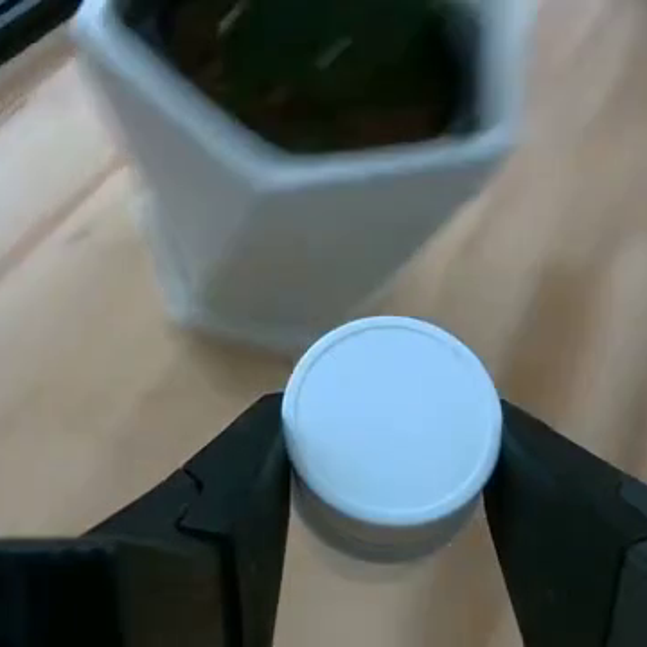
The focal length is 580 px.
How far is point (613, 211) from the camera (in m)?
0.34
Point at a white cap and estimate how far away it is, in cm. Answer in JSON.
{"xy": [394, 419], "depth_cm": 9.0}
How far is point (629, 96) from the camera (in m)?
0.40
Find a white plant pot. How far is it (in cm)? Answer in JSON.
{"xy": [283, 230], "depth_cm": 16.8}
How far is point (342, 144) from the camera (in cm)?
16.8
